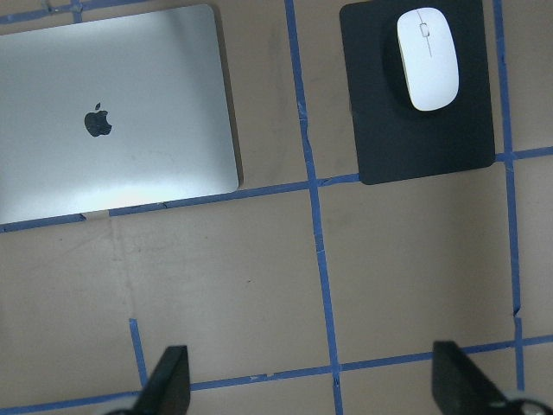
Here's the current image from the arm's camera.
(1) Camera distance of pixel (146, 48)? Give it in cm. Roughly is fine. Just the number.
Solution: 46
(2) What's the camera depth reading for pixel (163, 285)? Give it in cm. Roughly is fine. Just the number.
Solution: 50
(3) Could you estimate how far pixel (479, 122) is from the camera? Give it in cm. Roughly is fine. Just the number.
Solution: 48
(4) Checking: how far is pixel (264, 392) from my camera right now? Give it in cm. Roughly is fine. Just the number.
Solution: 53
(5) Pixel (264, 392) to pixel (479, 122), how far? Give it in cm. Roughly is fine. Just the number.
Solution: 43
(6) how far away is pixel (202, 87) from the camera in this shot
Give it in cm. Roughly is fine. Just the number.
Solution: 47
